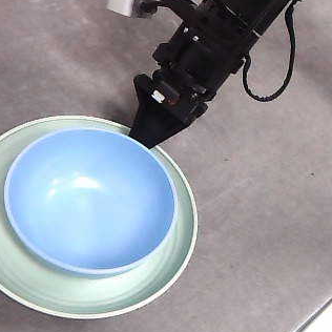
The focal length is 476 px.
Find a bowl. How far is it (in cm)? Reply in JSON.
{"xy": [92, 201], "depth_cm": 43.7}
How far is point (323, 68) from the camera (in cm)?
63.3
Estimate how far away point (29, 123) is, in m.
0.44
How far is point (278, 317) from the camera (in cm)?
43.6
